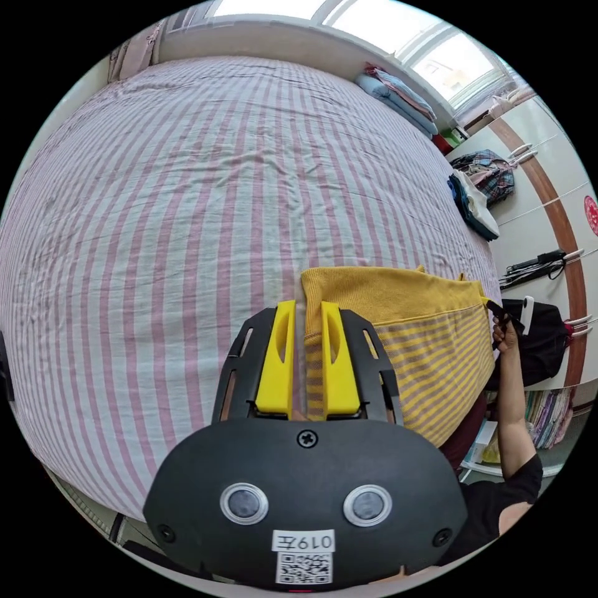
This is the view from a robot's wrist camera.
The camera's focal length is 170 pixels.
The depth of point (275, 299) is 22.7 cm.
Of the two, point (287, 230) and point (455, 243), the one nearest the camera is point (287, 230).
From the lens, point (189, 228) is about 19.8 cm away.
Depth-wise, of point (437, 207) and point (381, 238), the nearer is point (381, 238).
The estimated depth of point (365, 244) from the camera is 29.3 cm.
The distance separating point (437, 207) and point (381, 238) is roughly 46.5 cm.
